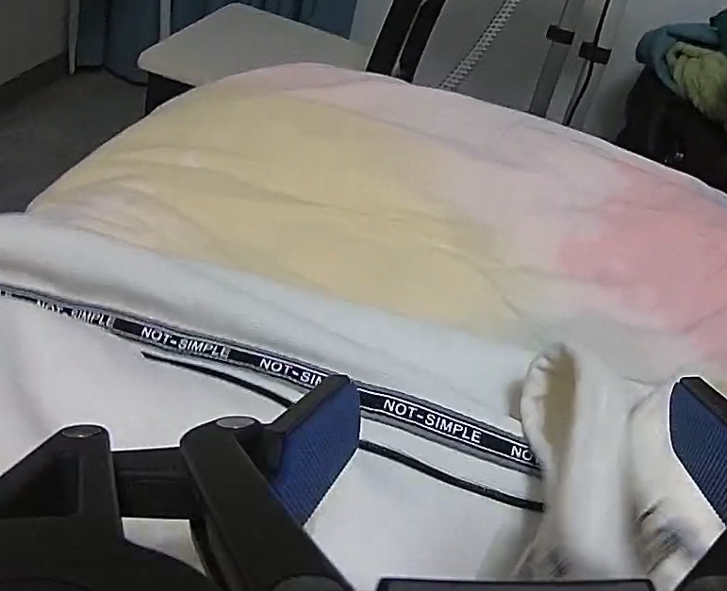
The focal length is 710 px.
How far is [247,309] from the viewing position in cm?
34.7

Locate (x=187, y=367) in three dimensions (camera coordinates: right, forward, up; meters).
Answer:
(-0.083, 0.323, -0.034)

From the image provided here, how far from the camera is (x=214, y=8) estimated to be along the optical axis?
6.412ft

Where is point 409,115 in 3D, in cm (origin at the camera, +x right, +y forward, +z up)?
(3.6, 57.5, 14.9)

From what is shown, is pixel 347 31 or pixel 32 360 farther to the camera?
pixel 347 31

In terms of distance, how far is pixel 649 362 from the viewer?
40.5 centimetres

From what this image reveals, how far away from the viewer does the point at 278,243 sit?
42.5 cm

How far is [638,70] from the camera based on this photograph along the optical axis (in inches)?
67.14

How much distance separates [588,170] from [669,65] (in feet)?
3.643

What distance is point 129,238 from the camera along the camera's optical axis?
0.392 m

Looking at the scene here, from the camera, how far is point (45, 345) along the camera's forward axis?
0.301m

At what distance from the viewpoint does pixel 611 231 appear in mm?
521

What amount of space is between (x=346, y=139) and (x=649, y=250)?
250mm

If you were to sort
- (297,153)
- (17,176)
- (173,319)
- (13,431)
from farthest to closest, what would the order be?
(17,176) > (297,153) > (173,319) > (13,431)

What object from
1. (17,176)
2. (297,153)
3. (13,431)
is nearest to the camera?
(13,431)

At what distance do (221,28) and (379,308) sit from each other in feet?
3.870

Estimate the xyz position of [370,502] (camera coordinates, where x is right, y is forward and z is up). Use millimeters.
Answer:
(0, 284, -86)

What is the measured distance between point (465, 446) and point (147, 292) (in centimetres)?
17.3

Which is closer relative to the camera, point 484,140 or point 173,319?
point 173,319

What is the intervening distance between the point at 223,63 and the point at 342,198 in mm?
902

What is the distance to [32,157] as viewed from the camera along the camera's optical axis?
167.8 cm

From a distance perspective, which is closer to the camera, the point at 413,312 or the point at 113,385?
the point at 113,385

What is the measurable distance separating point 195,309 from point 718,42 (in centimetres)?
153.3
